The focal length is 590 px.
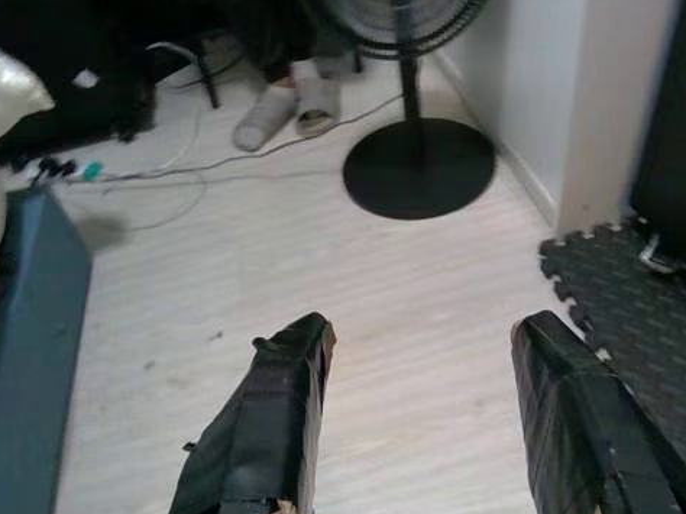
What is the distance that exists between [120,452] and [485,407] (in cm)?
57.9

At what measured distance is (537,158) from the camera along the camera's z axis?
1.026 m

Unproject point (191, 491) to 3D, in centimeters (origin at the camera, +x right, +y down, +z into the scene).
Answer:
(-1.7, 2.7, 6.7)

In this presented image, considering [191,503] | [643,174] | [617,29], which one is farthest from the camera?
[643,174]

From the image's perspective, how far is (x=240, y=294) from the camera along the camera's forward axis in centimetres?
111.5

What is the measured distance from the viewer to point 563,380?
7.7 centimetres

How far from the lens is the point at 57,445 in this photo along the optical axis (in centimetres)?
92.9

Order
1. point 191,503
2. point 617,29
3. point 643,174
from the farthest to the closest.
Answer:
1. point 643,174
2. point 617,29
3. point 191,503

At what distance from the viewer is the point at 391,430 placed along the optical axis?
2.837 ft

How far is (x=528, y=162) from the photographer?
1.076 m

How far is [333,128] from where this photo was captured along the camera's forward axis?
144.1 centimetres

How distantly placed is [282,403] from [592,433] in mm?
39

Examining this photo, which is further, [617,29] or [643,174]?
[643,174]

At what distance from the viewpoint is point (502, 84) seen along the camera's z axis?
3.607ft

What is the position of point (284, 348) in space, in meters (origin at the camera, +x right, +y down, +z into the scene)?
(-0.009, 0.013, 0.086)

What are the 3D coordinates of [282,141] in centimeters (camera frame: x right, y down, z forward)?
(-14.5, -28.6, 144.2)

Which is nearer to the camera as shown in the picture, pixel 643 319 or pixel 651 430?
pixel 651 430

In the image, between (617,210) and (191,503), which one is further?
(617,210)

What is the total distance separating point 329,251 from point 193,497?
3.553 ft

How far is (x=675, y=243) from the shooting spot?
35.37 inches

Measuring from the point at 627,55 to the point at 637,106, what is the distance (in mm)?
92

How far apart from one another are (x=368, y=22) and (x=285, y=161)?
46.8cm

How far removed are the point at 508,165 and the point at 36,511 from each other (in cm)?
102.2
